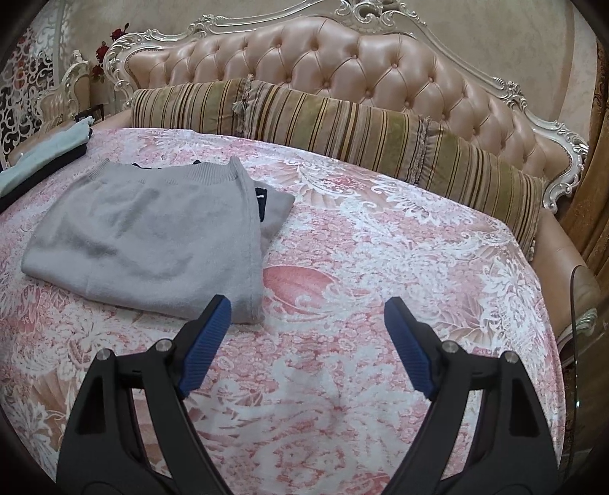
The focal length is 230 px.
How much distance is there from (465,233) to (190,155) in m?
0.467

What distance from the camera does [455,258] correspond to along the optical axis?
0.866ft

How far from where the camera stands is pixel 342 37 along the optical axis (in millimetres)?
568

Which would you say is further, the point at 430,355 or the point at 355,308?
the point at 355,308

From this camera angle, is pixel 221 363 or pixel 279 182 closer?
pixel 221 363

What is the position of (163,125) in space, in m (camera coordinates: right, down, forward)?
(-0.502, -0.389, 0.627)

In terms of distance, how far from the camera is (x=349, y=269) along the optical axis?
0.753 ft

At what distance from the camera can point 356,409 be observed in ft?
0.446

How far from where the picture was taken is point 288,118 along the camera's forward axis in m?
0.569

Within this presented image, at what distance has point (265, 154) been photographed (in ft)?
1.226

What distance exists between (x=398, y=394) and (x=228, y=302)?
148mm

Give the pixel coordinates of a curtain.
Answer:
(593, 190)

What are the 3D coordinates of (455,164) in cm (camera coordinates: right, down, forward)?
(42.2, -21.0, 55.3)

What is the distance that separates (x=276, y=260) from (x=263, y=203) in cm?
6.6

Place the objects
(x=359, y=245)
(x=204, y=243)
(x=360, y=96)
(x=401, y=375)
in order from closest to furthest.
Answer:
(x=401, y=375), (x=204, y=243), (x=359, y=245), (x=360, y=96)

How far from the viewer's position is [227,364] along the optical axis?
147 millimetres

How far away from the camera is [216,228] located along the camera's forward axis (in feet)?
0.688

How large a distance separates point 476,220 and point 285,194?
339 millimetres
